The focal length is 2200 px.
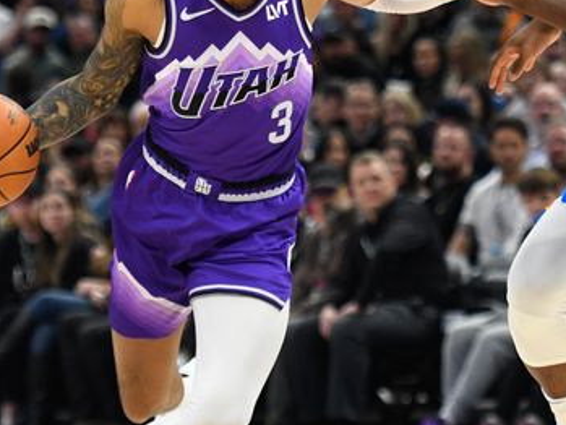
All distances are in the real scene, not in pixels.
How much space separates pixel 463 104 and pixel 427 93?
1487mm

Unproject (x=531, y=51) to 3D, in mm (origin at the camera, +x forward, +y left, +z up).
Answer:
(5450, -616, 401)

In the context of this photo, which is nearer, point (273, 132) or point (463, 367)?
point (273, 132)

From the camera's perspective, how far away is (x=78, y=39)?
49.1 ft

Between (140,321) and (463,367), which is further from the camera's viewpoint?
(463,367)

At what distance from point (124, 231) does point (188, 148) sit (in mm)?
313

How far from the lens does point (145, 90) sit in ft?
17.7

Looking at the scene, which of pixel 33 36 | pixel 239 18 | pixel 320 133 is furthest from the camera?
pixel 33 36

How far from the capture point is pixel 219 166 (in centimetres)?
537

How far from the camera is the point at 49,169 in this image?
12.4m

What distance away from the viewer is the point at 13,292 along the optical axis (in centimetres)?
1217

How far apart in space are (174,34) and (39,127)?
43cm

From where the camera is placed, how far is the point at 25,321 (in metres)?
11.7

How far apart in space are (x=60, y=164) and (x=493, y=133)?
2.70m

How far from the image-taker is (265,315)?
521 cm

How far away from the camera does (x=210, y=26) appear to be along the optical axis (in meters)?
5.24

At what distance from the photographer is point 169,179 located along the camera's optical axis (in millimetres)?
5414

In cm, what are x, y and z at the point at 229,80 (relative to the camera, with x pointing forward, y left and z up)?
(527, 13, 32)

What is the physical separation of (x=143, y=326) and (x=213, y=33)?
0.79 m

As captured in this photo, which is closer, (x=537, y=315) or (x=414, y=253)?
(x=537, y=315)

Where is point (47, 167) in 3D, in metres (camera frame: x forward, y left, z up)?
(12.93, 1.38, 0.26)

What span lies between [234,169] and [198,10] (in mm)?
409

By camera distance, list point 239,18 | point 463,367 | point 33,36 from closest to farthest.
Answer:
point 239,18, point 463,367, point 33,36
